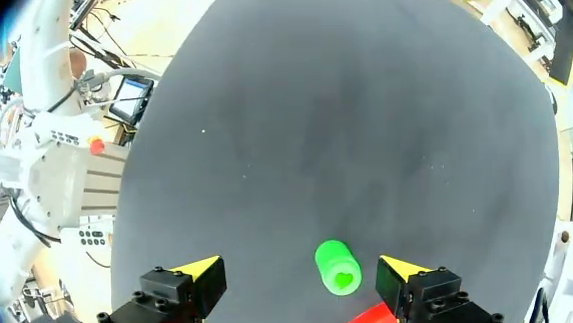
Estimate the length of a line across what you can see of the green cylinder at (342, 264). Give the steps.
Real size ≈ 2.2 cm
Edge pixels: (320, 275), (355, 258)
Size in pixels = √((355 − 320)² + (275 − 258)²) = 39 px
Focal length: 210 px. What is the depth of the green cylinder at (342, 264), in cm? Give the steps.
Depth = focal length × real size ÷ size in pixels = 210 × 2.2 ÷ 39 = 11.8 cm
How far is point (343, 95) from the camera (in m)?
0.172
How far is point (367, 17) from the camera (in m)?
0.178
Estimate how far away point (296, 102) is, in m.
0.172
